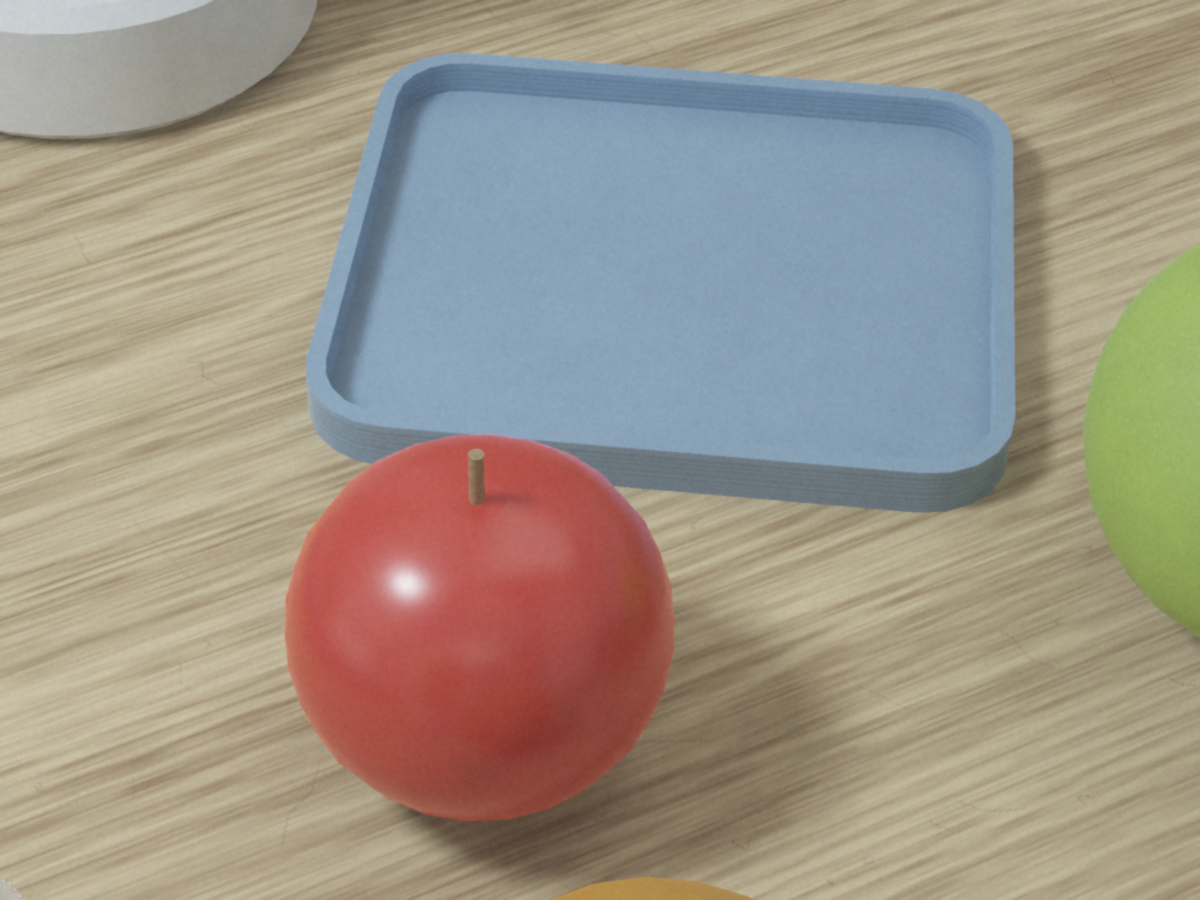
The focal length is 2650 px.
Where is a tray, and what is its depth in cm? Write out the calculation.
Location: (680, 280)
Edges: (337, 249), (1013, 308)
Apparent size = √((1013 - 337)² + (308 - 249)²) = 679 px
True size ≈ 13.8 cm
Depth = focal length × true size / apparent size = 2650 × 13.8 / 679 = 53.9 cm
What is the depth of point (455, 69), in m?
0.592
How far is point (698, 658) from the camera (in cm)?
48.1
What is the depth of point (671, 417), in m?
0.521
